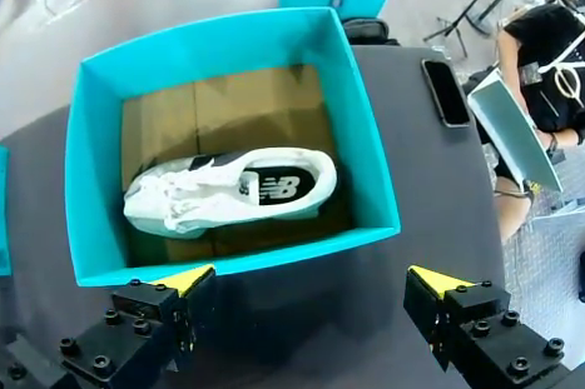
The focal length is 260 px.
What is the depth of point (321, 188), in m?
0.29
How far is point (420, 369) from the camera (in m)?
0.36
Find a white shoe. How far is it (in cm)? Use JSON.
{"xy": [233, 190], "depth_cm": 27.8}
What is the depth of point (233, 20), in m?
0.29
